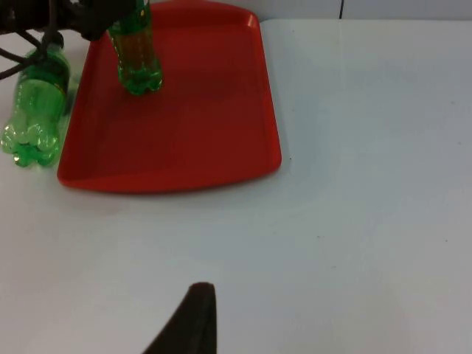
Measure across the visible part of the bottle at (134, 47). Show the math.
Real size ≈ 4.5 cm
Opposite edges: (116, 51), (152, 45)
Size in the image = √((152 - 116)² + (51 - 45)²) = 36 px
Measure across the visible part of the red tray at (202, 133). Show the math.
Real size ≈ 25.5 cm
Opposite edges: (74, 108), (268, 84)
Size in the image = √((268 - 74)² + (108 - 84)²) = 195 px
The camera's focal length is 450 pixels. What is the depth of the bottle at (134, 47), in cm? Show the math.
Depth = focal length · real size / size in the image = 450 · 4.5 / 36 = 56.2 cm
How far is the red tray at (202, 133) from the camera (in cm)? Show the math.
Depth = focal length · real size / size in the image = 450 · 25.5 / 195 = 58.8 cm
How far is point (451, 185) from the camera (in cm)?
49.3
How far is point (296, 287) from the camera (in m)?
0.42
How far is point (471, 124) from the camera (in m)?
0.55
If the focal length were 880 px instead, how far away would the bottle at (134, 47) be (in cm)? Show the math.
Depth = focal length · real size / size in the image = 880 · 4.5 / 36 = 110.0 cm
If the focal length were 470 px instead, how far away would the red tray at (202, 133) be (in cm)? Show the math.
Depth = focal length · real size / size in the image = 470 · 25.5 / 195 = 61.5 cm
